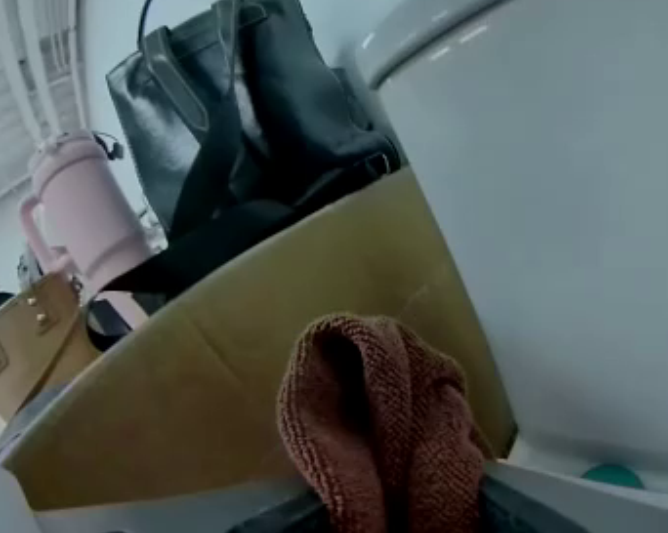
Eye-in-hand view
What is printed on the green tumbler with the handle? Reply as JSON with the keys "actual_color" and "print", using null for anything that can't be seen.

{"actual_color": "pink", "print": null}

How far apart are pixel [641, 332] and the brown cloth at [375, 483] in real space, point to point? Use millimetres. Roughly is fine.

Somewhere around 141 millimetres.

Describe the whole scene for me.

A gripper at the bottom holds a reddish-brown textured cloth in front of a tan panel. Behind the panel are a shiny black bag with straps, a pink tumbler with a handle, and part of a tan bag. A large, smooth, pale object fills the right side.

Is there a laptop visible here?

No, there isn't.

Which of pixel [430, 57] and the brown cloth at [375, 483] is at the greater distance from the camera?

Pixel [430, 57] is farther.

